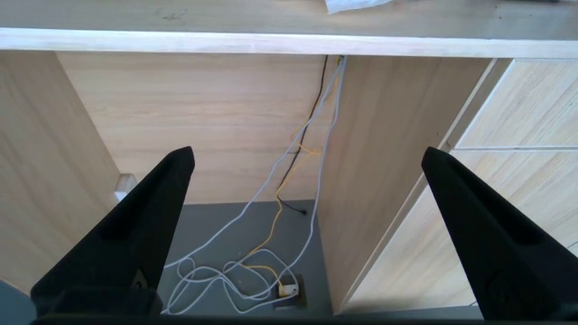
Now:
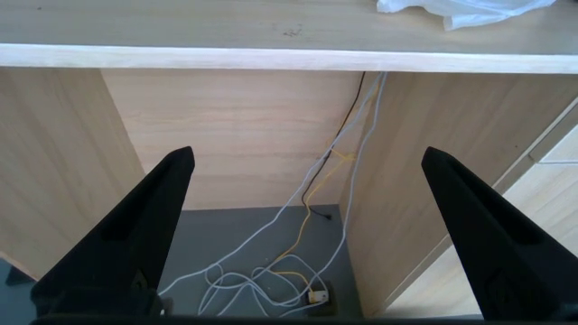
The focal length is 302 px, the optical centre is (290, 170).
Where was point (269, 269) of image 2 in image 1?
[241, 263]
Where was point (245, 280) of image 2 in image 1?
[216, 273]
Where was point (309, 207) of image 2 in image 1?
[281, 202]
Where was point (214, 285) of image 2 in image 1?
[185, 279]
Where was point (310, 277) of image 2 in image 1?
[280, 271]
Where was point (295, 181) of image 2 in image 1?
[268, 175]
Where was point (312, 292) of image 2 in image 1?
[282, 286]
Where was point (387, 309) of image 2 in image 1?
[349, 302]
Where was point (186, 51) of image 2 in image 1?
[43, 30]
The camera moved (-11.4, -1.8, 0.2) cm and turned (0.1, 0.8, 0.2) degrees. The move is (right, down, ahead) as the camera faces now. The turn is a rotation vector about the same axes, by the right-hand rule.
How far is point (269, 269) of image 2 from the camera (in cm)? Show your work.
Same point in image 1: (241, 263)
Lens distortion: small
Without the rotation = (241, 263) rotated by (-0.1, -0.8, -0.2) degrees = (237, 264)
Parallax in x = 237 - 269 = -32 px
Pixels from centre = 237 - 290 = -53 px
Depth = (focal length * move right - pixels from centre * move ahead) / parallax = (302 * (-11.4) - (-53) * 0.2) / (-32) = (-3442.8 - (-10.6)) / (-32) = -3432.2 / (-32) = 107.3 cm
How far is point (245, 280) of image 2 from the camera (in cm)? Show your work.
Same point in image 1: (216, 273)
Lens distortion: small
Without the rotation = (216, 273) rotated by (-0.1, -0.8, -0.2) degrees = (212, 274)
Parallax in x = 212 - 245 = -33 px
Pixels from centre = 212 - 290 = -78 px
Depth = (focal length * move right - pixels from centre * move ahead) / parallax = (302 * (-11.4) - (-78) * 0.2) / (-33) = (-3442.8 - (-15.6)) / (-33) = -3427.2 / (-33) = 103.9 cm
